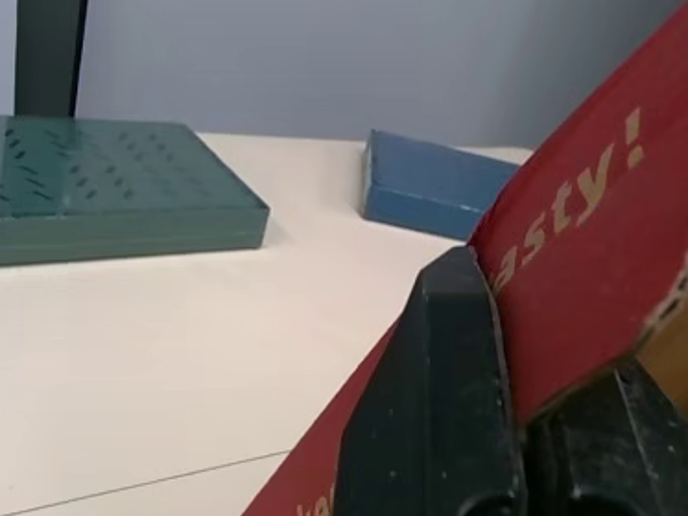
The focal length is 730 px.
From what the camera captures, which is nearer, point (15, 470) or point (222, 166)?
point (15, 470)

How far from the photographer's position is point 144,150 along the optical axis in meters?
0.533

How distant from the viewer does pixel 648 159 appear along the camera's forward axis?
63 mm

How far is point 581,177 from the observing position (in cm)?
7.2

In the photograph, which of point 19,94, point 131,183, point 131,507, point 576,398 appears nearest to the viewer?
point 576,398

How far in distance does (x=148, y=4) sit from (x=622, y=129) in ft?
2.765

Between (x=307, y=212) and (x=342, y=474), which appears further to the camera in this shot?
(x=307, y=212)

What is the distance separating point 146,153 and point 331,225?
14.1cm

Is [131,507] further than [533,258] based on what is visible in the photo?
Yes

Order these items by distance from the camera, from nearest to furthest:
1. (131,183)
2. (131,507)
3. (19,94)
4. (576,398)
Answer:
1. (576,398)
2. (131,507)
3. (131,183)
4. (19,94)

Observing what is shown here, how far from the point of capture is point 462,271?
0.254 ft

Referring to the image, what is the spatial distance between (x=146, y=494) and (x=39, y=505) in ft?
0.120

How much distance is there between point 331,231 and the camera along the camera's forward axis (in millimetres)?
548

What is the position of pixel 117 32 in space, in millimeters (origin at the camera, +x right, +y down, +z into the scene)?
(-254, -255, 831)

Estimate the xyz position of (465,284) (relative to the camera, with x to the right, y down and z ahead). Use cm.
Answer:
(1.3, 0.3, 7.4)

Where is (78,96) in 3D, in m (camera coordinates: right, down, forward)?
(-0.304, -0.187, 0.859)

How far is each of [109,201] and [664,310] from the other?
1.394ft

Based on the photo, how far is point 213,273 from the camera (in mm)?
457

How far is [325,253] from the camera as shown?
51.3cm

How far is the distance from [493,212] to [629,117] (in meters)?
0.028

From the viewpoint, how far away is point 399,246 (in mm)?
551

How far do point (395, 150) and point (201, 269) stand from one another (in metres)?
0.259

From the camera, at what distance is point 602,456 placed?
6.0 centimetres
